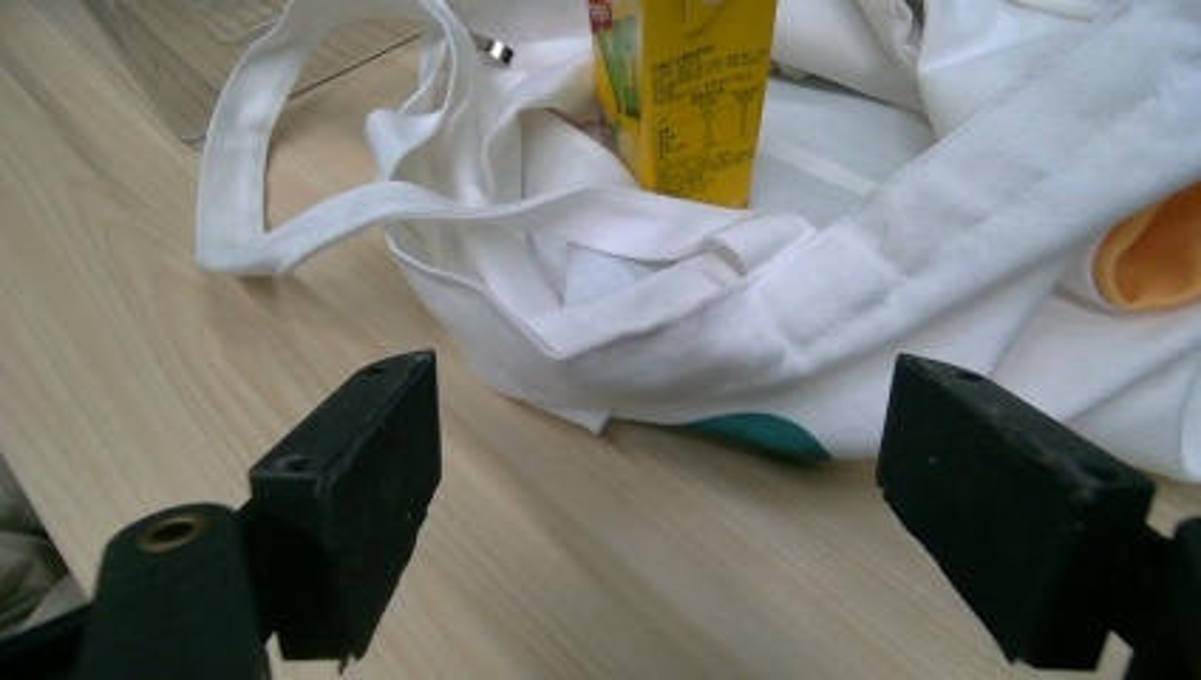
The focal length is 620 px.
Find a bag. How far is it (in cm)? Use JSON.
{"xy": [638, 304], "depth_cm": 16.9}
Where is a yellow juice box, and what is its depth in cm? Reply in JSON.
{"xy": [681, 49], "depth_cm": 17.5}
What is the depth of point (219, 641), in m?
0.048
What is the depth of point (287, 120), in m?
0.294
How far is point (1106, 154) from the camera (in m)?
0.149
